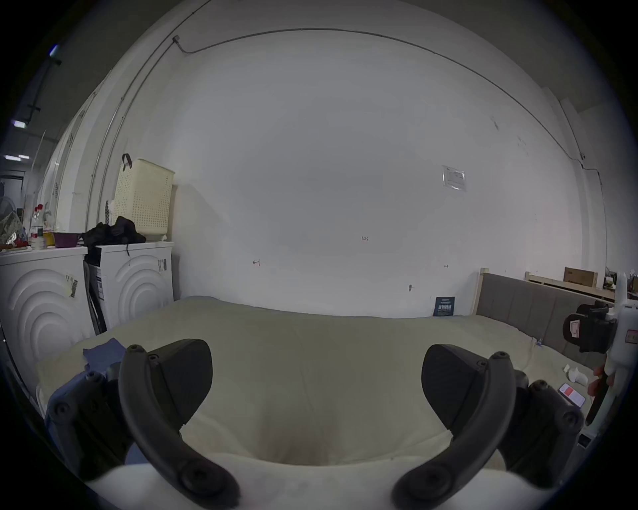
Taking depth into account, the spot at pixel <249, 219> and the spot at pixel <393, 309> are 107.4 cm apart.
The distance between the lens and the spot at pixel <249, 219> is 110.6 cm.
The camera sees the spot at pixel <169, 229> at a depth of 111.8 cm.
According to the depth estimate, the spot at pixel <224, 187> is 109.3 cm from the camera.
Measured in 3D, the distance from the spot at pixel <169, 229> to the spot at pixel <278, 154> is 97.6 cm.
